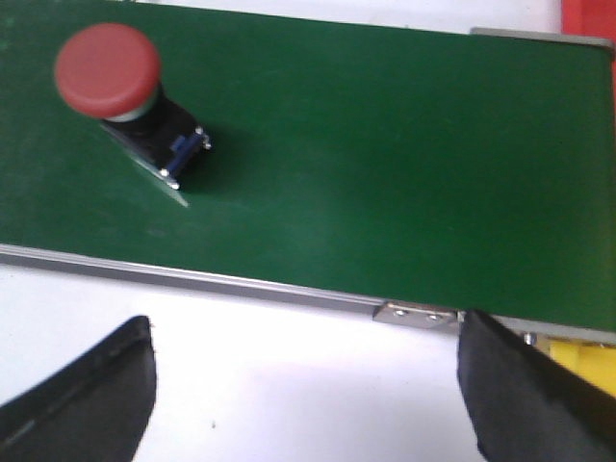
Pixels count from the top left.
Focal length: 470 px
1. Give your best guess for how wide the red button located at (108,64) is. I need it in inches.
Probably around 1.3 inches.
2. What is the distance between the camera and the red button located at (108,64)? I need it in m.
Roughly 0.162 metres from the viewpoint.
